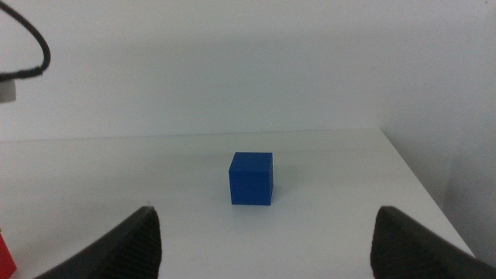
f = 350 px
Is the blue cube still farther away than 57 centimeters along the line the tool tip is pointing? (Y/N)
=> N.
